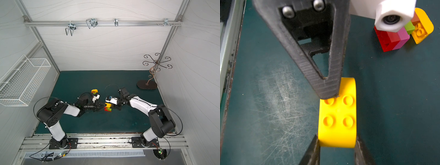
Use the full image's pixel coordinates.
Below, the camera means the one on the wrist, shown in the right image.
Hey, is the hand aimed at the yellow brick at column 337, row 115 to within about 10 mm? True or false?
False.

